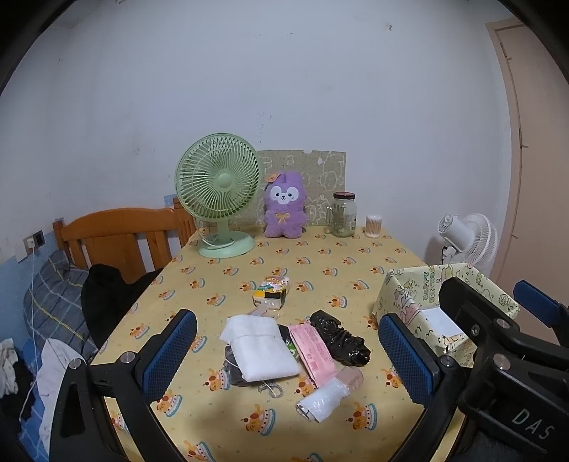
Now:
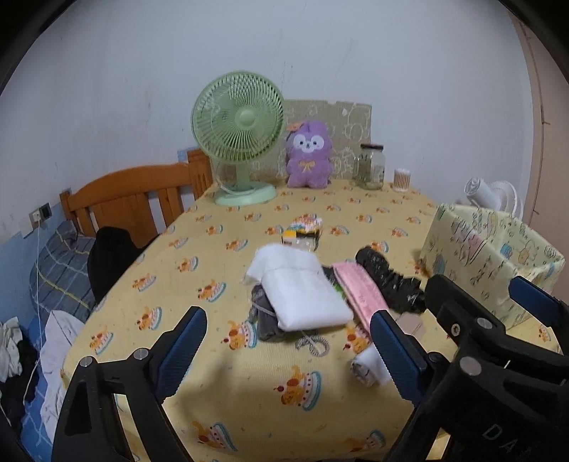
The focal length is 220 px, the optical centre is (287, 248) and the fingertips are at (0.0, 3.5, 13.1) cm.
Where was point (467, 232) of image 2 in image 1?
[405, 300]
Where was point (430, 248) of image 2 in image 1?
[379, 307]
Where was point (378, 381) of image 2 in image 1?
[316, 418]
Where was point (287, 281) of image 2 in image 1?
[248, 346]
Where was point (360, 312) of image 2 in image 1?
[308, 367]
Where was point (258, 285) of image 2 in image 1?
[228, 346]
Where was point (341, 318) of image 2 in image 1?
[290, 372]
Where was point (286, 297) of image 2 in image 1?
[246, 360]
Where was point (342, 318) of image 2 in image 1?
[291, 372]
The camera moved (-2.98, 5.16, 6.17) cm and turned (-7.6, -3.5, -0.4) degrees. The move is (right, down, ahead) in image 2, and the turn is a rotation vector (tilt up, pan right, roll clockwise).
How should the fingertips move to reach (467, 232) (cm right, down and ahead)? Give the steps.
In image 1: (405, 300)
Lens distortion: too large to triangulate
Depth by eye ≈ 17.3 cm
Right of the camera ≈ 19.0 cm
Down from the camera ≈ -1.7 cm
From the fingertips = (right, down, depth) - fingertips = (19.0, -1.7, 17.3) - (0.0, 3.5, 13.1) = (19.0, -5.2, 4.2) cm
Between the fingers? no
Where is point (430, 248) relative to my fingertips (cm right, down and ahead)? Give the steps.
In image 1: (379, 307)
Lens distortion: too large to triangulate
Depth by eye ≈ 25.2 cm
Right of the camera ≈ 19.4 cm
Down from the camera ≈ 0.0 cm
From the fingertips = (right, down, depth) - fingertips = (19.4, 0.0, 25.2) - (0.0, 3.5, 13.1) = (19.4, -3.5, 12.1) cm
Between the fingers? no
